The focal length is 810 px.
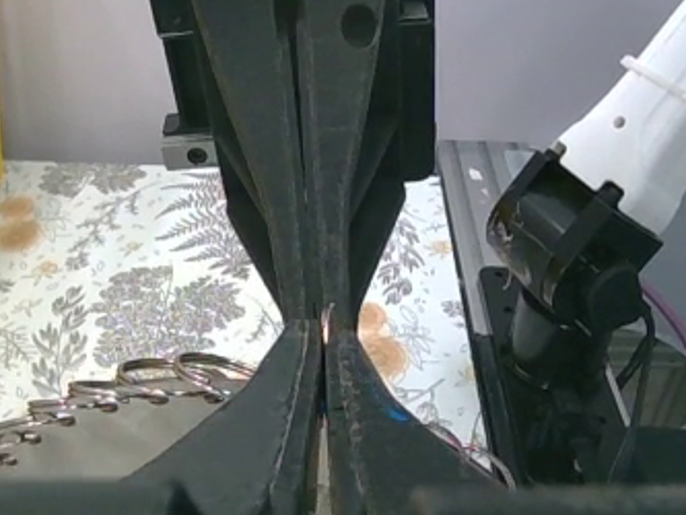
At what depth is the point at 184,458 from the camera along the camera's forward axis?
3.36 inches

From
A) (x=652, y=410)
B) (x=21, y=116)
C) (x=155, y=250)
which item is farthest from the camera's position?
(x=21, y=116)

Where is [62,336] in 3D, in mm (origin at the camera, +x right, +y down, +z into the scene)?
(-190, 54, 544)

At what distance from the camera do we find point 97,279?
59.2 centimetres

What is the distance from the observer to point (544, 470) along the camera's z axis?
1.544 feet

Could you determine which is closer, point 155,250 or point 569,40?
point 155,250

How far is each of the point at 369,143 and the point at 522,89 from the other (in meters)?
0.57

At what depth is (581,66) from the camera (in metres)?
0.73

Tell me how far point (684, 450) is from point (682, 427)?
0.060ft

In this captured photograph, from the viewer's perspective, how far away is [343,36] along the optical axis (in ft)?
0.57

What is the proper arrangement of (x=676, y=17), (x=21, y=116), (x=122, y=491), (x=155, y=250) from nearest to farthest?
(x=122, y=491), (x=676, y=17), (x=155, y=250), (x=21, y=116)

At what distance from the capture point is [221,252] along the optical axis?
625mm

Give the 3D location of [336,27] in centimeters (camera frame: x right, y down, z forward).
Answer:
(-0.1, -4.9, 17.3)

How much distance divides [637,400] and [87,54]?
0.52 meters

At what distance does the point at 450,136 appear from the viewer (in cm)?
77.5

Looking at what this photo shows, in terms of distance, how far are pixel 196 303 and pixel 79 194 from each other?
178mm

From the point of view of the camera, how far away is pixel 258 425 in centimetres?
9.5

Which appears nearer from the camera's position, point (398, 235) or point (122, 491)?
point (122, 491)

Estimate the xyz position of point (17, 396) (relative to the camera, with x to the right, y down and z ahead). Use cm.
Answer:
(-20.3, 8.7, 50.0)

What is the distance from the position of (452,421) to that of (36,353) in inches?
10.80

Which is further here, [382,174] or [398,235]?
[398,235]

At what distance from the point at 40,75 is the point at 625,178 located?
0.52 m

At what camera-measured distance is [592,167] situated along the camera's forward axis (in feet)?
1.45
